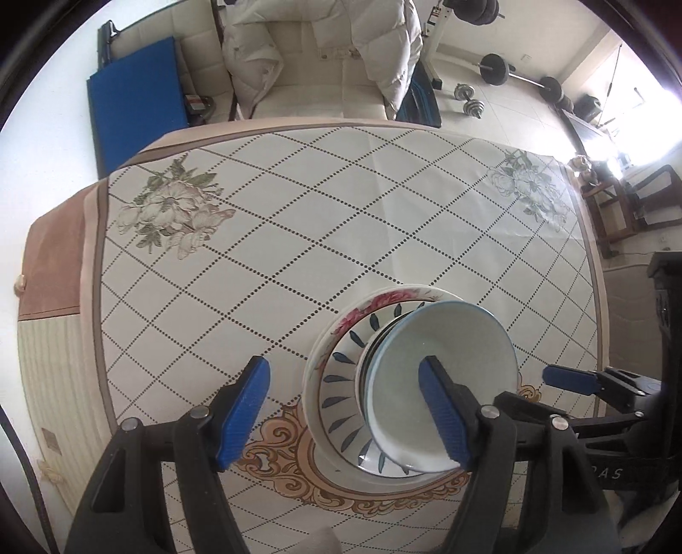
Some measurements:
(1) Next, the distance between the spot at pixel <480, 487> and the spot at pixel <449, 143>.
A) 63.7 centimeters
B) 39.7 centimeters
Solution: B)
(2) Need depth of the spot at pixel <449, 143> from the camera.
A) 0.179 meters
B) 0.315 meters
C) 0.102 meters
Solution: B)
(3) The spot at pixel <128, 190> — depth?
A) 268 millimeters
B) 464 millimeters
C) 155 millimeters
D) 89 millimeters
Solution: A)
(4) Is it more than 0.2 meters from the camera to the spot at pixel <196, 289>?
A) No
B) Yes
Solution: B)
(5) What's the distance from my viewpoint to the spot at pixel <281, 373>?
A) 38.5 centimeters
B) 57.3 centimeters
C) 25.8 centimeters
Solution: C)
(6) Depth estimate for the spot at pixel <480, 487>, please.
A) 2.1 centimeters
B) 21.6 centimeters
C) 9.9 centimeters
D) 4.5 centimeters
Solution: D)
